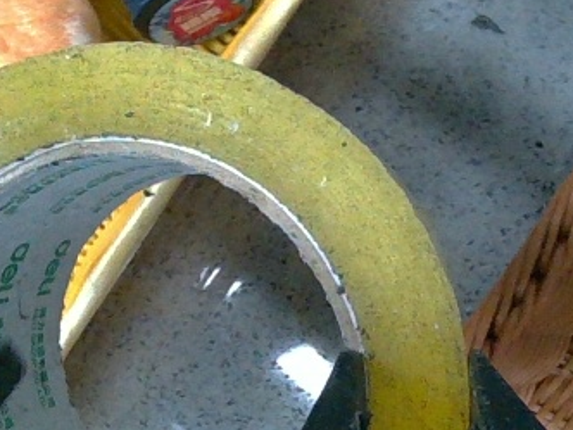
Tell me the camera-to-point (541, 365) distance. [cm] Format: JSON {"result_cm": 22.9}
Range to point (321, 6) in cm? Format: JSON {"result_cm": 28.2}
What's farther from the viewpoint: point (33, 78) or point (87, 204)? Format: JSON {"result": "point (87, 204)"}
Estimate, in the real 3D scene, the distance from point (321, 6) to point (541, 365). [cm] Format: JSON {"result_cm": 16.4}
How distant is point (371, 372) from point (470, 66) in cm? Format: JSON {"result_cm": 19.6}
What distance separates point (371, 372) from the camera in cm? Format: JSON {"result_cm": 9.5}
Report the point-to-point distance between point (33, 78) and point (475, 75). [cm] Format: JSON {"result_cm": 19.8}
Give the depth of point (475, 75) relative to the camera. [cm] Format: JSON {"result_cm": 26.3}
